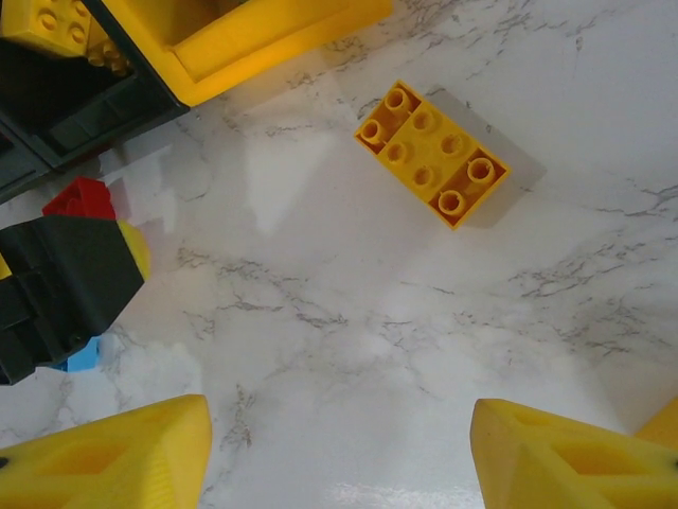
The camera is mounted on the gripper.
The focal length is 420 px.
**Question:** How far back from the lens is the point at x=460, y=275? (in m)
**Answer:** 0.181

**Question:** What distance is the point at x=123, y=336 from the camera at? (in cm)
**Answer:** 28.5

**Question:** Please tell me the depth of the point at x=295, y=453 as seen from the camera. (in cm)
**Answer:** 21.6

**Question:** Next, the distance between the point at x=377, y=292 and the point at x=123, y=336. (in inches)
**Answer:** 7.5

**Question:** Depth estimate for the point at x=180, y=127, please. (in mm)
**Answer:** 268

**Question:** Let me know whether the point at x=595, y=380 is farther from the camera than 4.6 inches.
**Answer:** yes

